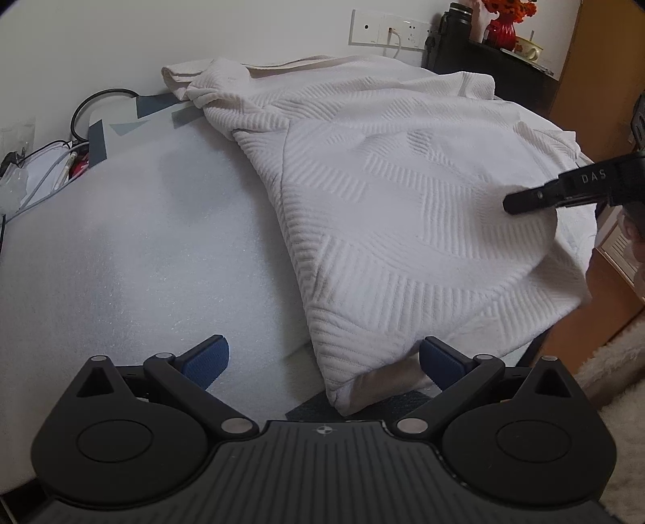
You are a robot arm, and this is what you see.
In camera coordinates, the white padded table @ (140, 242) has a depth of 19.5 cm.
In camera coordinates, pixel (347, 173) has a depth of 22.7 cm.
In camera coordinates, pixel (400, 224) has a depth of 20.1 cm.
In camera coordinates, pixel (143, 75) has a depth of 36.7 cm.
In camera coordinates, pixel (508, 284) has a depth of 17.6 cm.
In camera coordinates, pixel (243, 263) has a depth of 19.1 cm.
